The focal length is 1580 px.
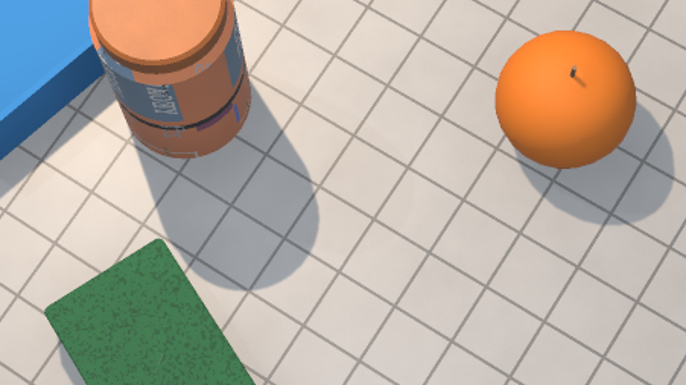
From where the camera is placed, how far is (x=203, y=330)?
2.713 ft

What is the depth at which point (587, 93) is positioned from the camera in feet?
2.71

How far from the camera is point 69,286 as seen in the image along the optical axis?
2.854 feet

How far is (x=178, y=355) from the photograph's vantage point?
0.82 m

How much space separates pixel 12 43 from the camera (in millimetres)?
914

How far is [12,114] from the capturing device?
2.829 feet

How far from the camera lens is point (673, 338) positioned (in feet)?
2.80
